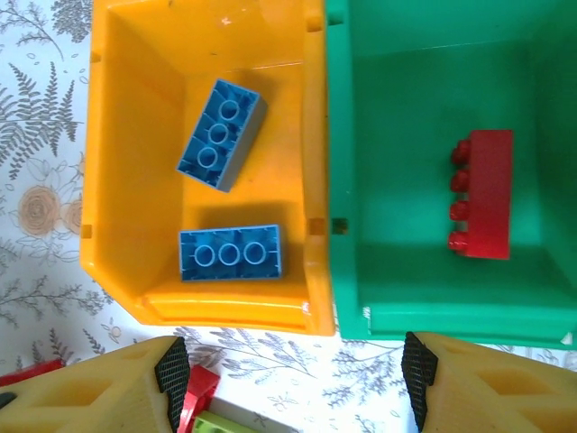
**Question:** If the blue lego at (231, 119) and the small red lego at (483, 155) exchange spots in this image, where does the small red lego at (483, 155) sit relative to the blue lego at (231, 119), left or right?
**Answer:** left

**Question:** If the left and right halves of the photo were swapped, would the part of the green container at (425, 72) end up in the left half?
**Answer:** yes

**Question:** If objects are stored in an array ordered by image column, with index 0 at the left, which gets the last index: the small red lego at (483, 155) or the blue lego at (231, 119)?
**Answer:** the small red lego

